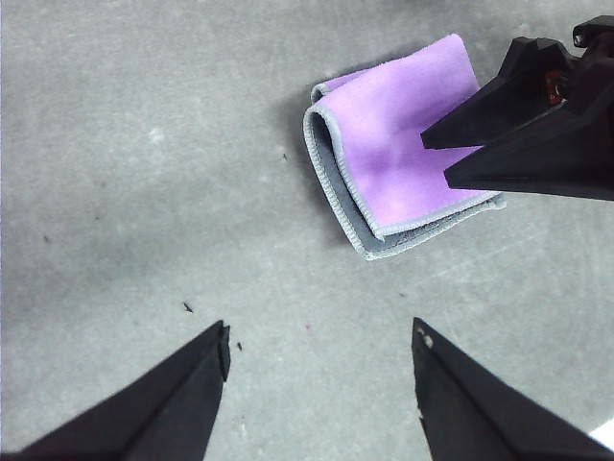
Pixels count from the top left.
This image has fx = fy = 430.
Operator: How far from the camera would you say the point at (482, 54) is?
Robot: 34.7 cm.
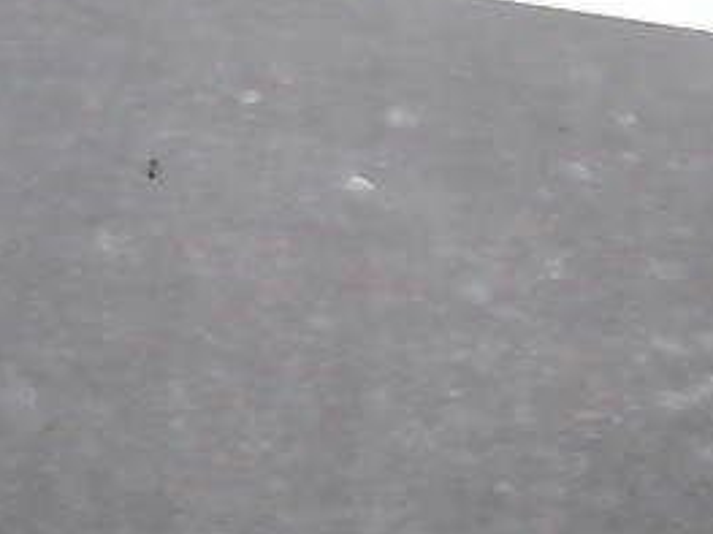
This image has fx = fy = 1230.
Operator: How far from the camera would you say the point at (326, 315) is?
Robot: 39.8 cm.
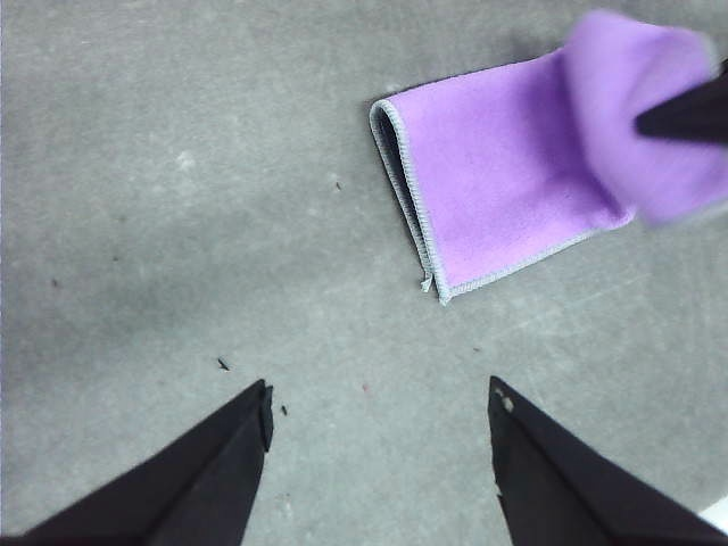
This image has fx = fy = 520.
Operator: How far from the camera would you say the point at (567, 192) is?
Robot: 31.3 cm.
